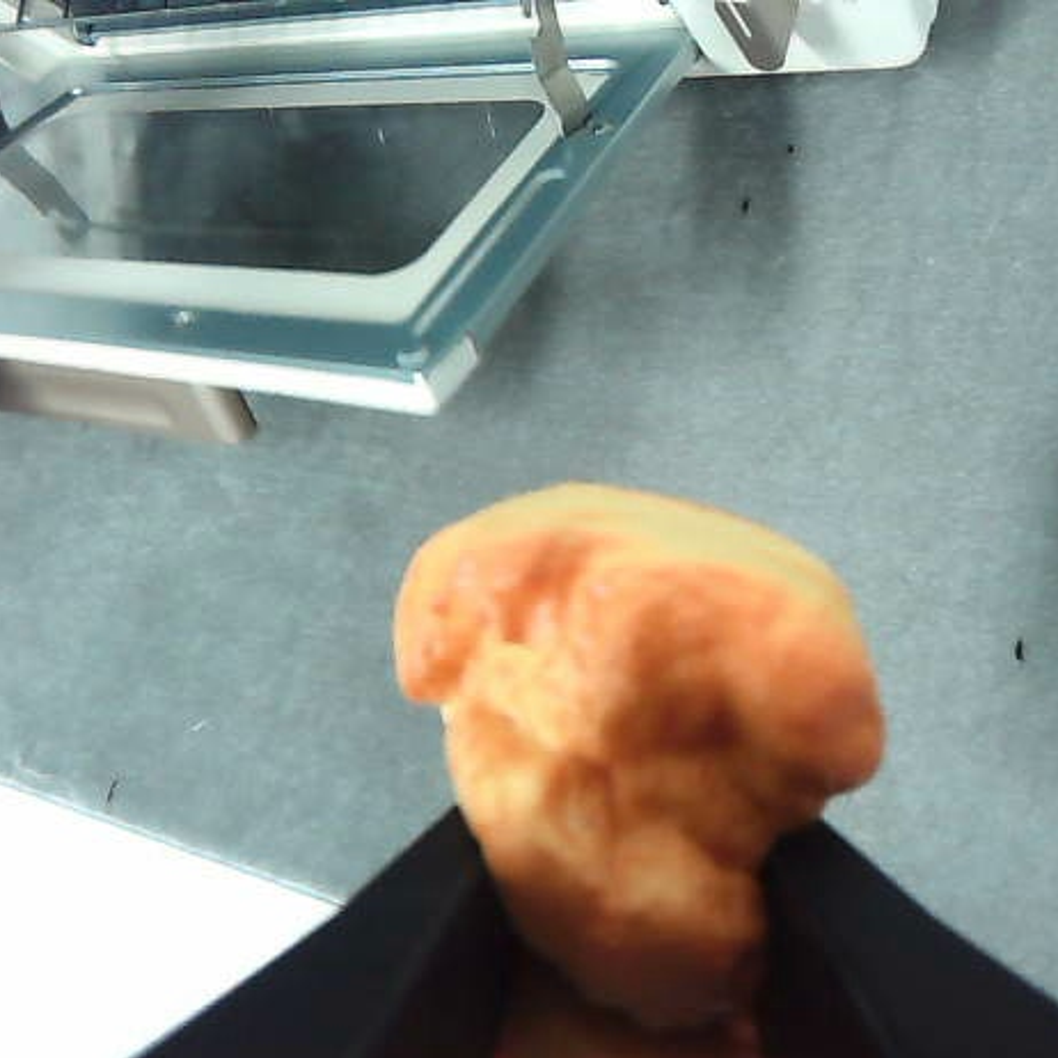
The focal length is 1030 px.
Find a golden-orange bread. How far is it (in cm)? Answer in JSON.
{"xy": [640, 690], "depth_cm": 8.7}
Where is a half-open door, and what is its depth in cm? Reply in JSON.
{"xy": [333, 321], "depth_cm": 22.8}
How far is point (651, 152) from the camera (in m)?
0.354
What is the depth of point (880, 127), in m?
0.322
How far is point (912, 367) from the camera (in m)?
0.308
